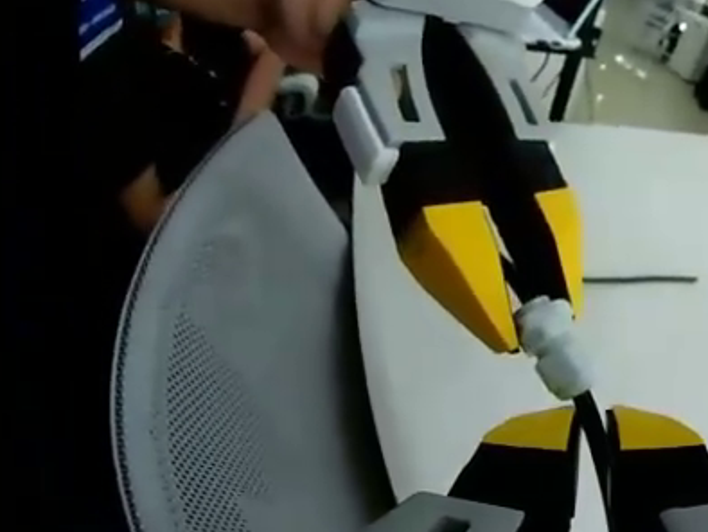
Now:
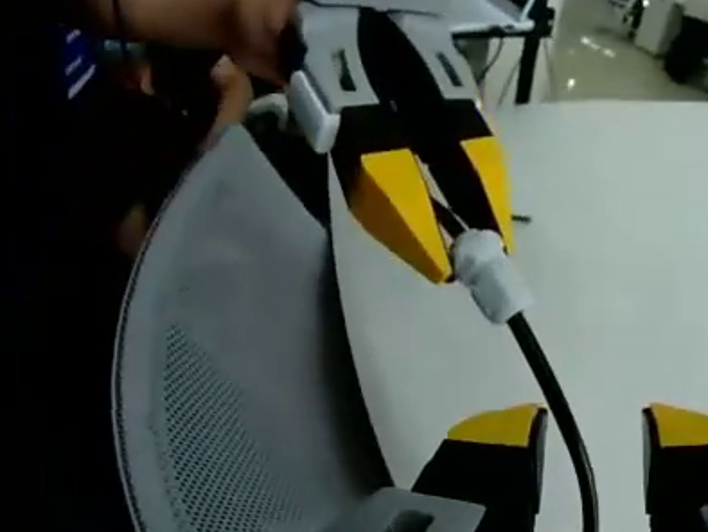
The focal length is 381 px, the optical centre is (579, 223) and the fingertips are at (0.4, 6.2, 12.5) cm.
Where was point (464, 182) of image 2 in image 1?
[535, 240]
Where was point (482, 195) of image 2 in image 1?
[555, 257]
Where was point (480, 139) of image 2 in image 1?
[555, 191]
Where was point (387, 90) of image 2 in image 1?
[453, 123]
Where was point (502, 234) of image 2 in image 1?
[571, 301]
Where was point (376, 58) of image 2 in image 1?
[442, 81]
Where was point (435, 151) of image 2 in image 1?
[504, 201]
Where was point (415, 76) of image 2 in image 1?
[486, 107]
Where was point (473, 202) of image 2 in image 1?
[544, 264]
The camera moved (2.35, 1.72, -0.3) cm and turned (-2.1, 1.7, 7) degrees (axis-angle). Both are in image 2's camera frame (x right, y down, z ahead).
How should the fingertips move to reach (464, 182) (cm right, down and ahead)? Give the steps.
Match in image 1: (535, 240)
Lens distortion: small
Corrected for the turn = (535, 240) rotated by (2.1, -1.7, -7) degrees = (525, 232)
Disparity in x = 525 - 464 = 61 px
Pixels from centre = 525 - 579 = -54 px
Depth = (focal length × move right - pixels from centre × move ahead) / disparity = (381 × 2.35 - (-54) × (-0.3)) / 61 = (895.35 - 16.2) / 61 = 879.15 / 61 = 14.4 cm
Right of the camera ≈ -4.5 cm
Down from the camera ≈ -1.6 cm
Offset = (right, down, depth) - fingertips = (-4.5, -1.6, 14.4) - (0.4, 6.2, 12.5) = (-4.9, -7.8, 1.9) cm
Would the fingertips close on that exact spot? no
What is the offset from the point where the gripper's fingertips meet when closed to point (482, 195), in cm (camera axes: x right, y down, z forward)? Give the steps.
Match in image 1: (555, 257)
Lens distortion: small
Corrected for the turn = (555, 257) rotated by (2.1, -1.7, -7) degrees = (547, 246)
Disparity in x = 547 - 482 = 65 px
Pixels from centre = 547 - 579 = -32 px
Depth = (focal length × move right - pixels from centre × move ahead) / disparity = (381 × 2.35 - (-32) × (-0.3)) / 65 = (895.35 - 9.6) / 65 = 885.75 / 65 = 13.6 cm
Right of the camera ≈ -3.6 cm
Down from the camera ≈ -1.1 cm
Offset = (right, down, depth) - fingertips = (-3.6, -1.1, 13.6) - (0.4, 6.2, 12.5) = (-4.0, -7.3, 1.1) cm
Would the fingertips close on that exact spot? no
